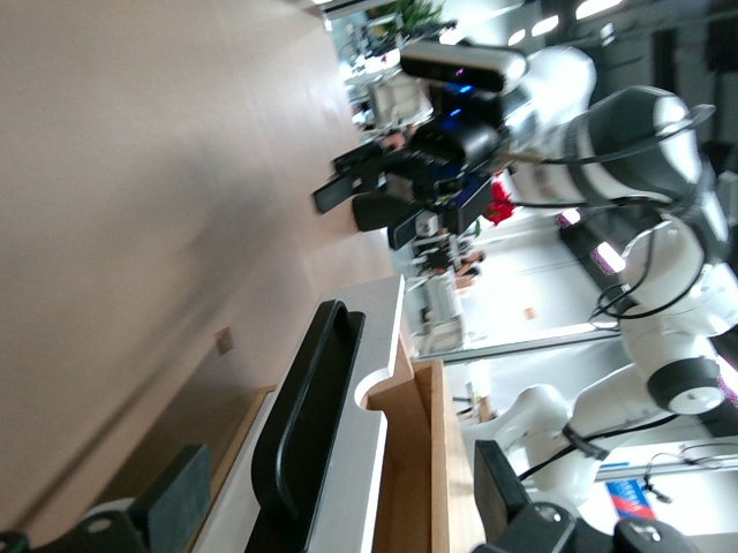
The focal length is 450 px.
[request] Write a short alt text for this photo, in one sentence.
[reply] A robot's wrist view of a wooden-sided drawer with a black handle, with a white robot arm in a bright workspace.
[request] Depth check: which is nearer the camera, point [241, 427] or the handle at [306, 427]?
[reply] Checking point [241, 427] against the handle at [306, 427], the one with less depth is the handle at [306, 427].
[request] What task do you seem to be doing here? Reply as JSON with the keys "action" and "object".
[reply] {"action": "opening or closing", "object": "drawer"}
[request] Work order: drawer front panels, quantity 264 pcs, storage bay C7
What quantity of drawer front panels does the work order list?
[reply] 264 pcs
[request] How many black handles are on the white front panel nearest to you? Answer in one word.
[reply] One
